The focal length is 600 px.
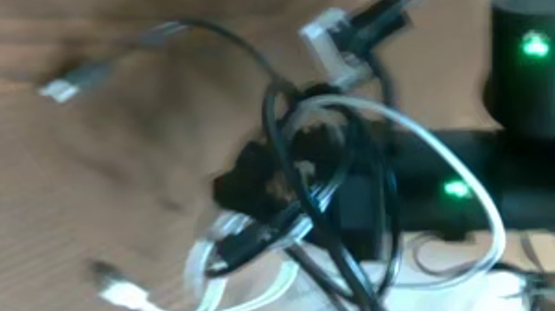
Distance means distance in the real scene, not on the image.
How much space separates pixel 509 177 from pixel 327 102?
0.322 ft

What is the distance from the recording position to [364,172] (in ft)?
0.971

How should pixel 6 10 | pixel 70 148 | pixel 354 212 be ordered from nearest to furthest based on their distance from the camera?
pixel 354 212, pixel 6 10, pixel 70 148

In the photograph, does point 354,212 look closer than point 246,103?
Yes

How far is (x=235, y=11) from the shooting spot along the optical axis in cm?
46.4

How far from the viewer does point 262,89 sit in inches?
19.20

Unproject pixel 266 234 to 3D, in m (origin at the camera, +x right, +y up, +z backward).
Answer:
(-0.005, -0.040, -0.306)

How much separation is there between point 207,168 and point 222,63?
0.080 metres

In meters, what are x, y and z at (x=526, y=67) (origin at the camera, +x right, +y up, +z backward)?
(0.111, 0.039, -0.259)

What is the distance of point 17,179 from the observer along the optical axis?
32.4 cm

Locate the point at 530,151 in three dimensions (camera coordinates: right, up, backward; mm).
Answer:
(126, 2, -291)

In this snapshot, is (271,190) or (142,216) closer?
(271,190)

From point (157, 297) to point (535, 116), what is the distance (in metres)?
0.259

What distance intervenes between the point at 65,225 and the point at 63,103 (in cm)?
6.9

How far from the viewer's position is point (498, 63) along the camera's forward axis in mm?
271

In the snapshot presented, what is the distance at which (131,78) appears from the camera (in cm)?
38.5

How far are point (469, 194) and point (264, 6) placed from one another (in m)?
0.266

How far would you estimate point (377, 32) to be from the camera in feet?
1.005

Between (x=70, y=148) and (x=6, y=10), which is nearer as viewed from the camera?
(x=6, y=10)

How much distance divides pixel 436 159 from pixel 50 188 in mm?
210

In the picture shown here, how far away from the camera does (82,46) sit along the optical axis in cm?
35.8

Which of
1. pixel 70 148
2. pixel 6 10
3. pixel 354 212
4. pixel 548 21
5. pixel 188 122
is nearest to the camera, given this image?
pixel 548 21

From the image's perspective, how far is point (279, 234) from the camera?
0.303 m
